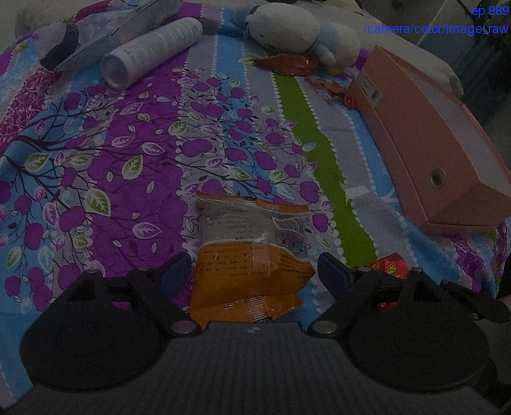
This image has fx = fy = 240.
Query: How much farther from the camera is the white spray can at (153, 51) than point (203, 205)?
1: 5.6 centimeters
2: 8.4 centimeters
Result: 2: 8.4 centimeters
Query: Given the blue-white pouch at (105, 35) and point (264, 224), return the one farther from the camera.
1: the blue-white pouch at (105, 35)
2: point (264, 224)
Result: 1: the blue-white pouch at (105, 35)
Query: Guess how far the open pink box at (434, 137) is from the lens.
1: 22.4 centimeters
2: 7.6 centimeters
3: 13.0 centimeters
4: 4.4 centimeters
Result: 1: 22.4 centimeters
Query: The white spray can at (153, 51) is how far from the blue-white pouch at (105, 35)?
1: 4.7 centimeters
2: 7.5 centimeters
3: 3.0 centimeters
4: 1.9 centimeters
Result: 2: 7.5 centimeters
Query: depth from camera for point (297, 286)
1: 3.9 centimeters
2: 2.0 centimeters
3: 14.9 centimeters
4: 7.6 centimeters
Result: 3: 14.9 centimeters
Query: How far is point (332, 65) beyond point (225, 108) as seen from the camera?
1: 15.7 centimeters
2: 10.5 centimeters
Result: 2: 10.5 centimeters
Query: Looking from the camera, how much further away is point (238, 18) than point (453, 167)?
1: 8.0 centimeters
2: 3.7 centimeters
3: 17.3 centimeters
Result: 3: 17.3 centimeters
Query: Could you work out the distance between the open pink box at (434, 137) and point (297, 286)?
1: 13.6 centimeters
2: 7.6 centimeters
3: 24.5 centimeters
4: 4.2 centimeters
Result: 3: 24.5 centimeters
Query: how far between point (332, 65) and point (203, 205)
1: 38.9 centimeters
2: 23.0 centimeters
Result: 1: 38.9 centimeters
